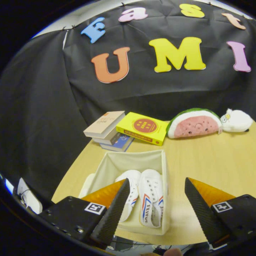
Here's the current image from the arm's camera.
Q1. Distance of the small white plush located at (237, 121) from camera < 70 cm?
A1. Yep

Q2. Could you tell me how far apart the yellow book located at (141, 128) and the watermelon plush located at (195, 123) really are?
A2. 27.3 cm

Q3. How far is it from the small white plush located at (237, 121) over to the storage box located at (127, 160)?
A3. 56.9 cm

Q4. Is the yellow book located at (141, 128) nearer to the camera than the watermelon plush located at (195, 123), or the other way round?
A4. The watermelon plush

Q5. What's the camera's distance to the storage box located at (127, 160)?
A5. 36.0 cm

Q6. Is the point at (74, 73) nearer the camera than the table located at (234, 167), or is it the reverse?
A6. The table located at (234, 167)

